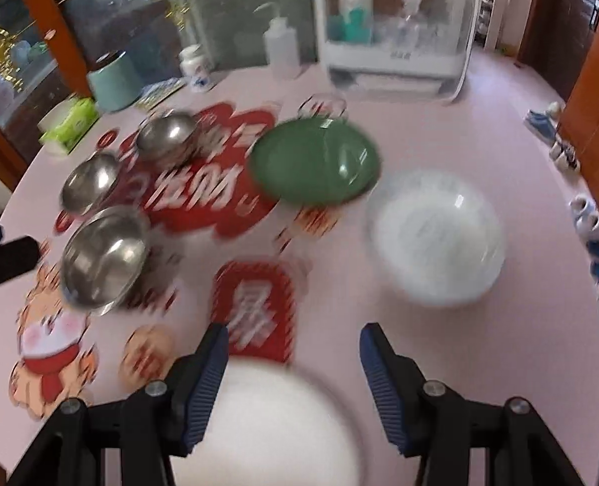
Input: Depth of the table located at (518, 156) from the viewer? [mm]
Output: 405 millimetres
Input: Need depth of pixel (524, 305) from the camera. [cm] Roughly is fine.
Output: 29 centimetres
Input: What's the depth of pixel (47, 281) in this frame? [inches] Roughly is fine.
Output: 14 inches
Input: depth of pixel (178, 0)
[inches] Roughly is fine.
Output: 18 inches
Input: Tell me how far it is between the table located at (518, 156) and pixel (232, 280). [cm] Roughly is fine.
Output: 49 centimetres
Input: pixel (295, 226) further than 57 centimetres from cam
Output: No
